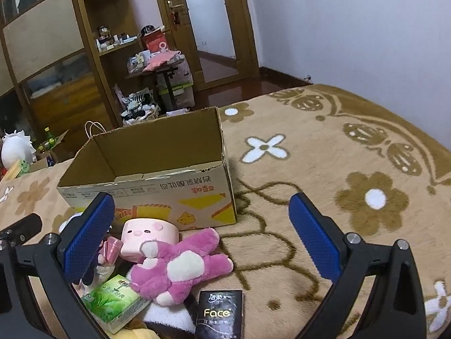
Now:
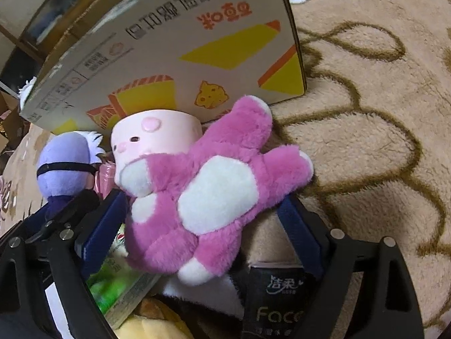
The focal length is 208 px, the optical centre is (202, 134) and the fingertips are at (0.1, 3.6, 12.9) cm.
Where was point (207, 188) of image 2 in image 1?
[182, 262]
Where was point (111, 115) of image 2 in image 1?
[127, 214]
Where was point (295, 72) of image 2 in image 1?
[231, 213]
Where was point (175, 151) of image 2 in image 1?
[168, 242]
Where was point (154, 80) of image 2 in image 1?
[162, 206]
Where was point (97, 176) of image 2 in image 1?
[105, 244]
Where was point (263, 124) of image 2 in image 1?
[213, 242]
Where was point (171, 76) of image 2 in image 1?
[171, 206]
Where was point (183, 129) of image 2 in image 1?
[171, 232]
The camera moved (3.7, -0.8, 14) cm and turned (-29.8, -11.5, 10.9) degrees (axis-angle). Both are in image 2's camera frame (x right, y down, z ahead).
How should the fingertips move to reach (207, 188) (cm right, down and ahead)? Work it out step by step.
Same point in image 1: (182, 262)
Lens distortion: too large to triangulate
Estimated depth ≈ 9.7 cm
Right of the camera = (x − centre x) × depth ÷ focal length = (207 − 202) × 9.7 ÷ 208 = 0.2 cm
Down from the camera = (y − centre y) × depth ÷ focal length = (188 − 134) × 9.7 ÷ 208 = 2.5 cm
From the fingertips = (right, down, depth) − fingertips = (0.2, 2.5, 9.7) − (0.1, 3.6, 12.9) = (0.1, -1.1, -3.2) cm
Would closing now pinch that exact spot? no
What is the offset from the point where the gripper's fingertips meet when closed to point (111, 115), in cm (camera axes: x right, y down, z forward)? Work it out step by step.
Same point in image 1: (127, 214)
Lens distortion: large, but it has little effect on this depth
With the camera's turn undone = (127, 214) rotated by (29.8, 11.5, -10.9) degrees = (180, 109)
Parallax in x = 180 − 111 = 69 px
Pixels from centre = 180 − 202 = -22 px
Depth = (focal length × move right − pixels from centre × move ahead) ÷ parallax = (208 × 3.7 − (-22) × 14) ÷ 69 = (769.6 − (-308)) ÷ 69 = 1077.6 ÷ 69 = 15.6 cm
Right of the camera ≈ -7.4 cm
Down from the camera ≈ -1.5 cm
From the fingertips = (right, down, depth) − fingertips = (-7.4, -1.5, 15.6) − (0.1, 3.6, 12.9) = (-7.5, -5.1, 2.7) cm
Would closing now pinch that exact spot? no
